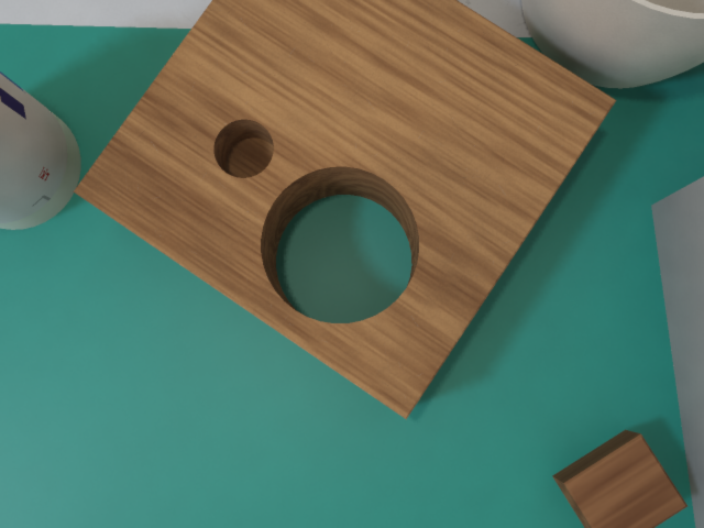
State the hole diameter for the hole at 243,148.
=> 21 millimeters.
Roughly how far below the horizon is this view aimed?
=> 83 deg.
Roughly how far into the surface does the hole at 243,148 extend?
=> 23 millimeters.
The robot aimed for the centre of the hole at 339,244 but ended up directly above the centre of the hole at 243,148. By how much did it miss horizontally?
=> 47 millimeters.
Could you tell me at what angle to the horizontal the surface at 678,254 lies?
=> 90 deg.
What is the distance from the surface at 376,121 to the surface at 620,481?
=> 154 millimeters.
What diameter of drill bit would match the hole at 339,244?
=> 54 millimeters.
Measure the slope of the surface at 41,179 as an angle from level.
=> 90 deg.
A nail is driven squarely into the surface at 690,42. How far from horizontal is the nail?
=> 1 deg.
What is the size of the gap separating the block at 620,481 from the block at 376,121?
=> 61 millimeters.
